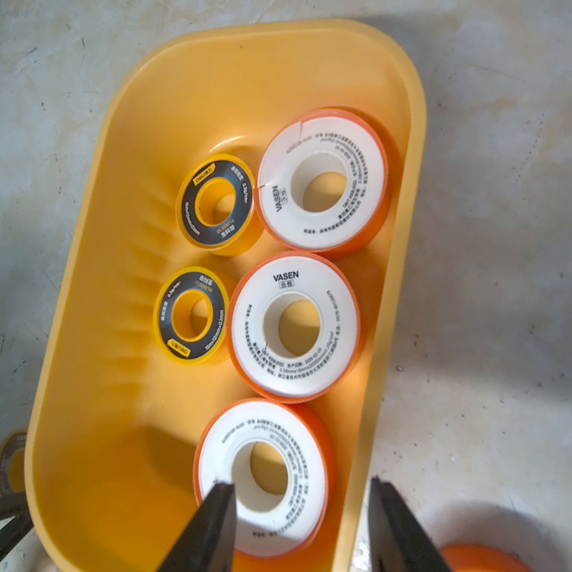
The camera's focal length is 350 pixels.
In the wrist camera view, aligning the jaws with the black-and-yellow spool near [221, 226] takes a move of 4cm to the left and 3cm up.
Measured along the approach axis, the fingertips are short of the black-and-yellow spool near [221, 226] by 14cm.
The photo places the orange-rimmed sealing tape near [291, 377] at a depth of 17cm.
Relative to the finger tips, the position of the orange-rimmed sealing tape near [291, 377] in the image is higher.
